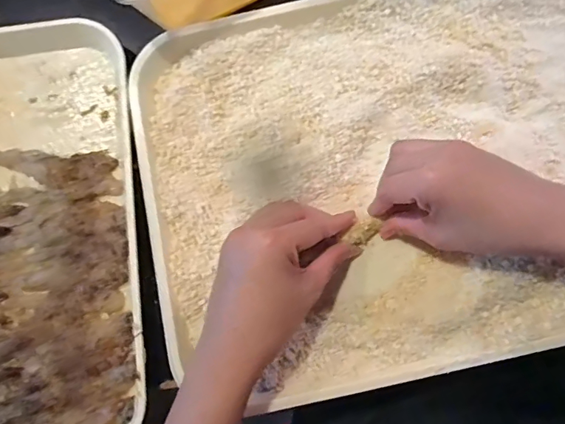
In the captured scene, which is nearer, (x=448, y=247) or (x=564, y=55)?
(x=448, y=247)

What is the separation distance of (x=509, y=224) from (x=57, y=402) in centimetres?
34.4

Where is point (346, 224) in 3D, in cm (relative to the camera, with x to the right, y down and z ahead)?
(4.8, 0.9, 31.0)

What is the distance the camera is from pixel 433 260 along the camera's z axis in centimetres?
31.2

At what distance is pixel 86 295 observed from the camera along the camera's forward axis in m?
0.355

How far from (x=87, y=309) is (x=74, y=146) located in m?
0.134

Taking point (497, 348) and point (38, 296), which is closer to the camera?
point (497, 348)

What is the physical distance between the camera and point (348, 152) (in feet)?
1.098

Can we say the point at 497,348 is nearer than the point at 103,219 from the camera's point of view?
Yes

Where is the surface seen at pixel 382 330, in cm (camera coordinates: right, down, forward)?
(7.5, 8.7, 30.7)

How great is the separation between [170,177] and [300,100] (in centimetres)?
11.9

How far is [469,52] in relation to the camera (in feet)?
1.078

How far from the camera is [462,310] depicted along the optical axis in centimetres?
29.4

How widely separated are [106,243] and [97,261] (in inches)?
0.61

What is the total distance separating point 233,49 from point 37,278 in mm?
237

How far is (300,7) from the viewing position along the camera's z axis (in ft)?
1.205

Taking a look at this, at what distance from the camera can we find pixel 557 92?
0.323 meters

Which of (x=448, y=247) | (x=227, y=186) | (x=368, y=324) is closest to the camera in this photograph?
(x=448, y=247)

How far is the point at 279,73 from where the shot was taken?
0.368m

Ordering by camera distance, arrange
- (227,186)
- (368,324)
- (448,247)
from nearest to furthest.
(448,247)
(368,324)
(227,186)

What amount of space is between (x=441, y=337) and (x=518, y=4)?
27.7 centimetres

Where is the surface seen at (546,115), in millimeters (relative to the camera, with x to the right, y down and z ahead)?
(212, -77, 322)

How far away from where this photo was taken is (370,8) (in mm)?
358
